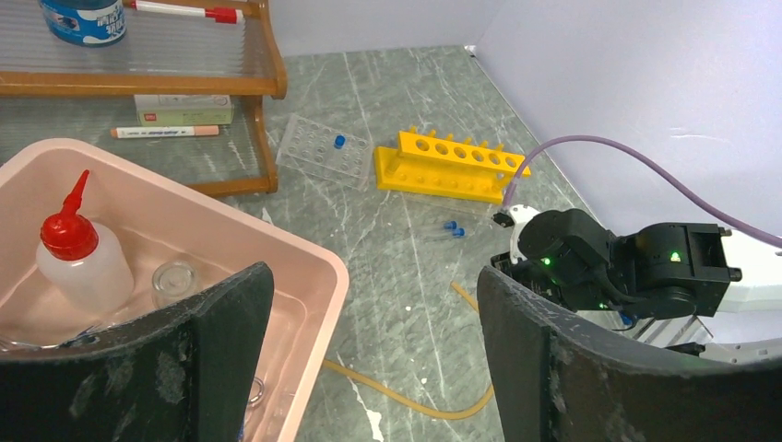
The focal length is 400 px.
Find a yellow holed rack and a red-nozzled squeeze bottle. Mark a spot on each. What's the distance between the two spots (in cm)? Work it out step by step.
Yellow holed rack: at (448, 164), depth ≈ 61.2 cm
Red-nozzled squeeze bottle: at (78, 267), depth ≈ 32.6 cm
Offset across the image ≈ 37.0 cm
Depth offset = 61.2 - 32.6 = 28.6 cm
Distance = √(offset across the image² + depth offset²) = √(37.0² + 28.6²) = 46.8 cm
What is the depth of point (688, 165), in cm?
69.7
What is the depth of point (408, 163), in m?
0.63
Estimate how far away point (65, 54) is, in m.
0.37
